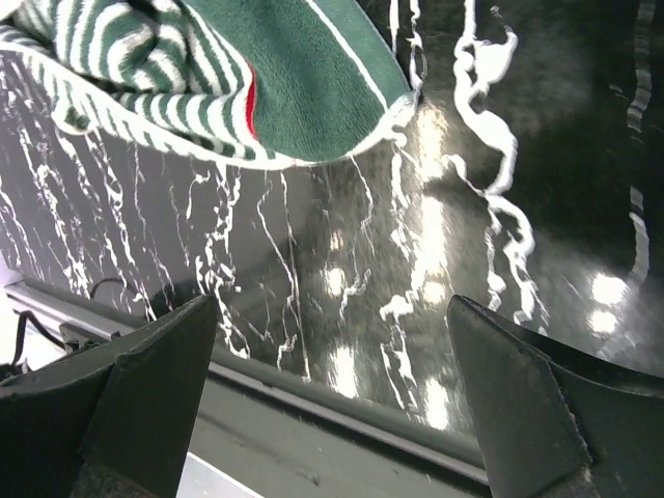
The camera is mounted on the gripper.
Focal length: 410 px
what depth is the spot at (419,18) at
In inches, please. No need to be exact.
roughly 7in
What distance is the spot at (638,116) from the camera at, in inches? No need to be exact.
roughly 6in
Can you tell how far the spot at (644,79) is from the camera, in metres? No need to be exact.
roughly 0.14m
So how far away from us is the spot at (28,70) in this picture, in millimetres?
roughly 379mm
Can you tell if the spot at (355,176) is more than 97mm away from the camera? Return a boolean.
true
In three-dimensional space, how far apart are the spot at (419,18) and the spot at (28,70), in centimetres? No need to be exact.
roughly 39cm
